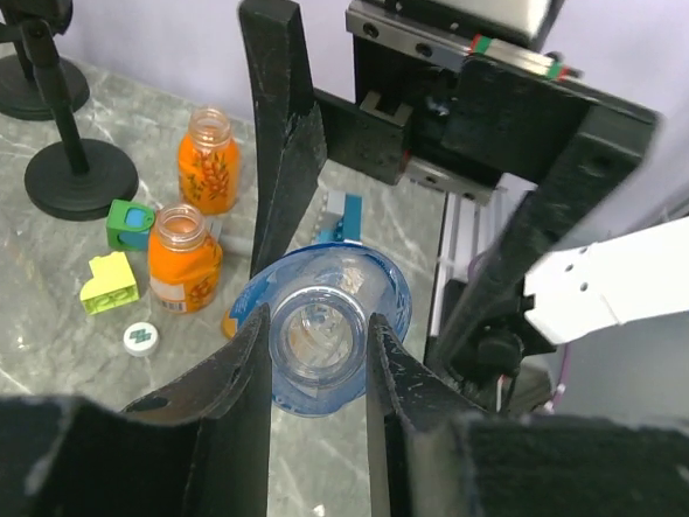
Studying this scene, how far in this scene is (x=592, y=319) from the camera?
0.344 m

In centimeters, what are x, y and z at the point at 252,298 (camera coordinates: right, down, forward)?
(-3.2, 1.4, 15.8)

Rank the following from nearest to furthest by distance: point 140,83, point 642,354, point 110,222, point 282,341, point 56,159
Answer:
point 282,341, point 110,222, point 56,159, point 642,354, point 140,83

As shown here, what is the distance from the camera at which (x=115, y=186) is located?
492 millimetres

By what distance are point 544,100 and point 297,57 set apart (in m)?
0.085

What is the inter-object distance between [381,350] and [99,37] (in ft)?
2.248

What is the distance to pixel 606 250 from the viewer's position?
13.26 inches

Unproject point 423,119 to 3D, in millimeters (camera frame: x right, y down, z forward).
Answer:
(34, -60, 200)

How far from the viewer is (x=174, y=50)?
1.989 feet

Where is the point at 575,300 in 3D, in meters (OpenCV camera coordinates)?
(0.173, 0.032, 0.340)

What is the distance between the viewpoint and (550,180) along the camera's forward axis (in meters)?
0.146

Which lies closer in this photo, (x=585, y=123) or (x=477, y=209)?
(x=585, y=123)

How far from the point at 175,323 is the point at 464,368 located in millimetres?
290

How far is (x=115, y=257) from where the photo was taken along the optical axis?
1.411 feet

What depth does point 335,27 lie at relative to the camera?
536 mm

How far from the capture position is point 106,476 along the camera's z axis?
3.0 centimetres

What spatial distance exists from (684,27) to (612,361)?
0.372 metres

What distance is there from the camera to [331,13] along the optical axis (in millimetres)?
524

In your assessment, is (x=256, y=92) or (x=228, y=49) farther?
(x=228, y=49)

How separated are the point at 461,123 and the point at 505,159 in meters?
0.022

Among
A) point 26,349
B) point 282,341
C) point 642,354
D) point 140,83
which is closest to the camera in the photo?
point 282,341

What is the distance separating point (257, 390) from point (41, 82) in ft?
1.402
